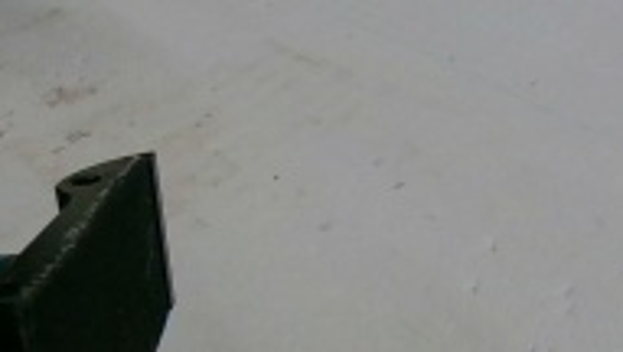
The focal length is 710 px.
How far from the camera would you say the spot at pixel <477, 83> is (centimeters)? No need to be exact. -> about 30 centimeters
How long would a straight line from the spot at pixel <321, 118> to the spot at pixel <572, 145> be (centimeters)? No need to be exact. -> about 10 centimeters
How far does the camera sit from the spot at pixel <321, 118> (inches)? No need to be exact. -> about 11 inches
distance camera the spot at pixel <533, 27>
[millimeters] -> about 330 millimeters
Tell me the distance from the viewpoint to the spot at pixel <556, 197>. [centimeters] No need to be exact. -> about 24 centimeters
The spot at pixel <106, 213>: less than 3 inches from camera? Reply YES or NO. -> NO
